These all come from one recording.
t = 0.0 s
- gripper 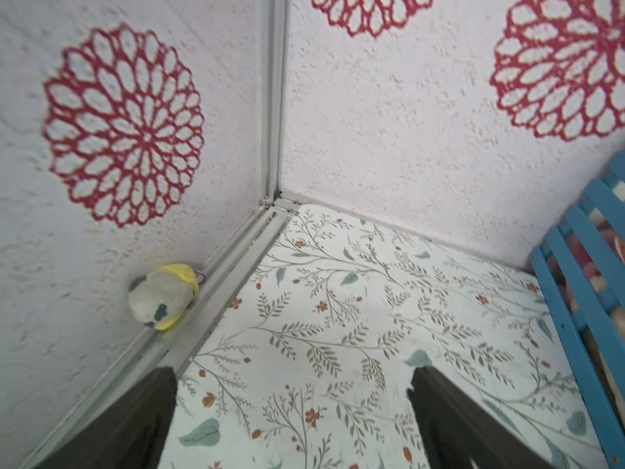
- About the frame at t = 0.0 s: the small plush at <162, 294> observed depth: 27.9 cm
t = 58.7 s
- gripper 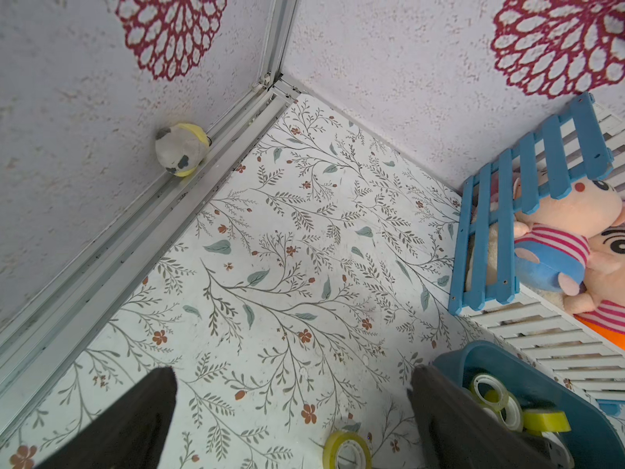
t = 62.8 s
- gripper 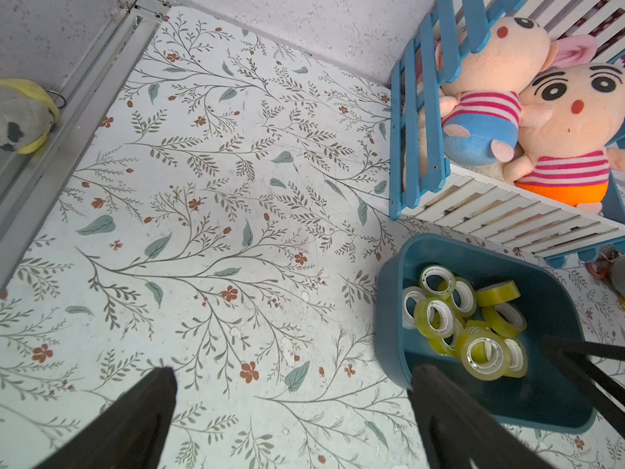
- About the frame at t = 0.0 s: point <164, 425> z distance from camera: 8.4 cm
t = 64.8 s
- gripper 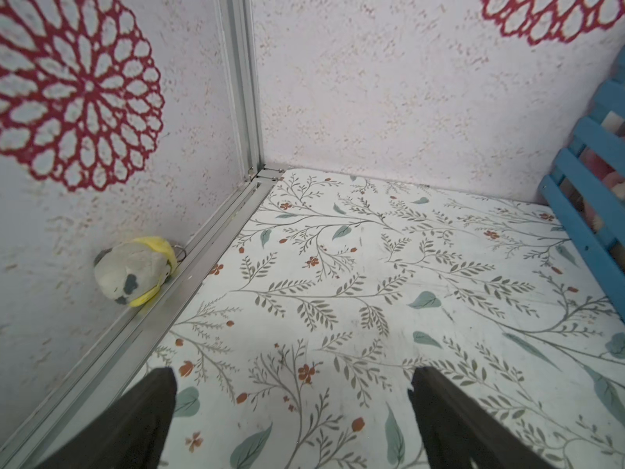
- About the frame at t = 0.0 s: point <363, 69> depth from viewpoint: 37.2 cm
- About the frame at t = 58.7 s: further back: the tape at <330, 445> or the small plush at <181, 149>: the small plush
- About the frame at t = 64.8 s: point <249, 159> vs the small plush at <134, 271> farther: point <249, 159>
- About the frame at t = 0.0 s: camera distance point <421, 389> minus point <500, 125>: -26.0 cm
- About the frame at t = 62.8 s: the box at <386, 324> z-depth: 29.1 cm
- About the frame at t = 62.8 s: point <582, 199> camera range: 35.2 cm
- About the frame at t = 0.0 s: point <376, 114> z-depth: 39.8 cm
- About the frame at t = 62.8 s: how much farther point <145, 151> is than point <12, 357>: 9.1 cm
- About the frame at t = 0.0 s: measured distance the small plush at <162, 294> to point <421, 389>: 27.4 cm
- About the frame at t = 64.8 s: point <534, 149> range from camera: 36.7 cm
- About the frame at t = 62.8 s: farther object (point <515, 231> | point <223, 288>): point <515, 231>
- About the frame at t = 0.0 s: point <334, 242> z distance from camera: 40.8 cm
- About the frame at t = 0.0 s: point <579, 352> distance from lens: 30.7 cm
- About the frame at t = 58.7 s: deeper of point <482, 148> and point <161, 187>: point <482, 148>
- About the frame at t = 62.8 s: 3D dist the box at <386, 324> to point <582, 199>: 30.3 cm
